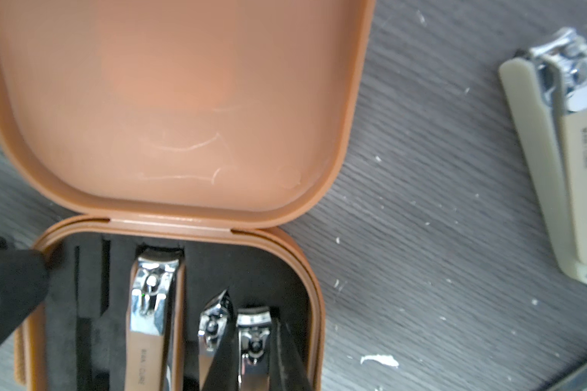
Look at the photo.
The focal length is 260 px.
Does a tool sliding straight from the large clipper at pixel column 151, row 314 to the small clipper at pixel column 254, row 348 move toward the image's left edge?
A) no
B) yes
A
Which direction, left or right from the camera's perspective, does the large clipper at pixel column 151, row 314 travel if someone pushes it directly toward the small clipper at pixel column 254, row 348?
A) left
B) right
B
